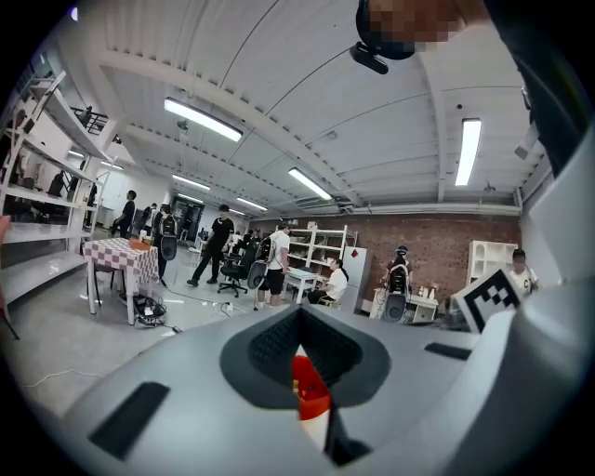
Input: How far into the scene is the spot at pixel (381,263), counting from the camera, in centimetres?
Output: 293.4
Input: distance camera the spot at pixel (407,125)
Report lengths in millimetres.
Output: 1157
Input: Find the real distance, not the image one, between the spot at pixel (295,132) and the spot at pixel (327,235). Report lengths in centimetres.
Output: 287.9
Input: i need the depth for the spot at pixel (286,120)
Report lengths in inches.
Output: 62.8
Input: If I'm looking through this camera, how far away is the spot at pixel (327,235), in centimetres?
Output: 407.0
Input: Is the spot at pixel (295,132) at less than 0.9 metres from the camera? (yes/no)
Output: No
